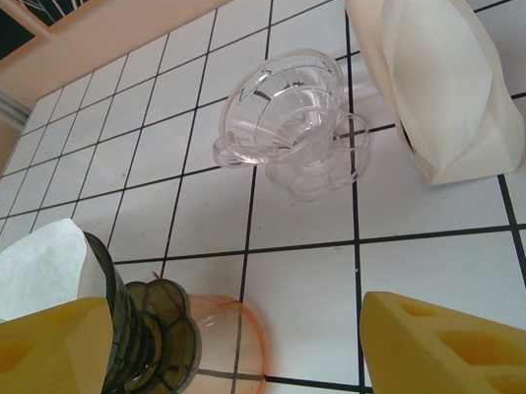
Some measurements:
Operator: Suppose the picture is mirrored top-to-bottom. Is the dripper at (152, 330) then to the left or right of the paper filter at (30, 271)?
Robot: right
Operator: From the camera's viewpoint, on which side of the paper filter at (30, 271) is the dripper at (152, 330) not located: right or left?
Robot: left
